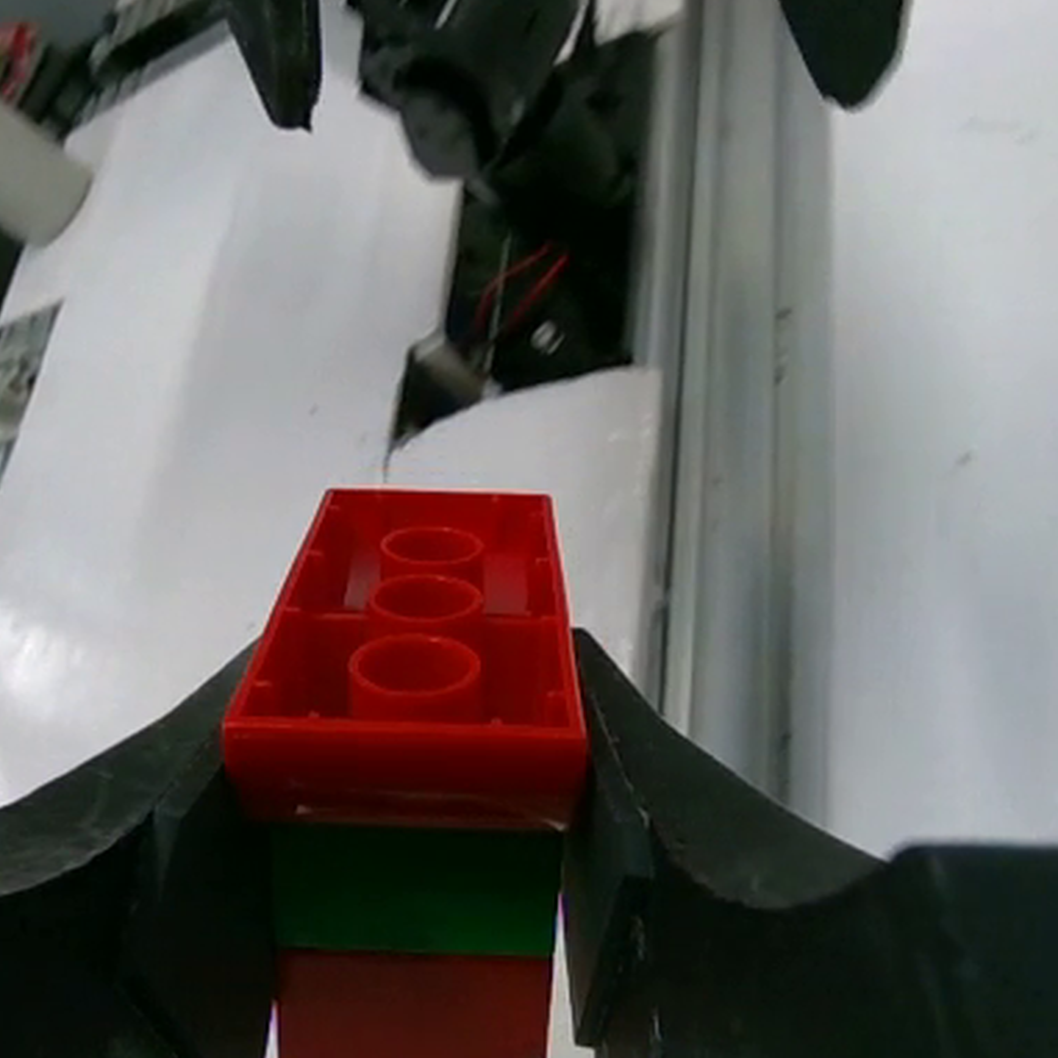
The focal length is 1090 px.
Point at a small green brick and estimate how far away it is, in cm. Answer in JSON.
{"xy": [356, 889], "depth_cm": 11.0}
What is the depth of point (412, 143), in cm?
44.8
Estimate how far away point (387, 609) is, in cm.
12.4
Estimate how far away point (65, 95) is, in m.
2.373
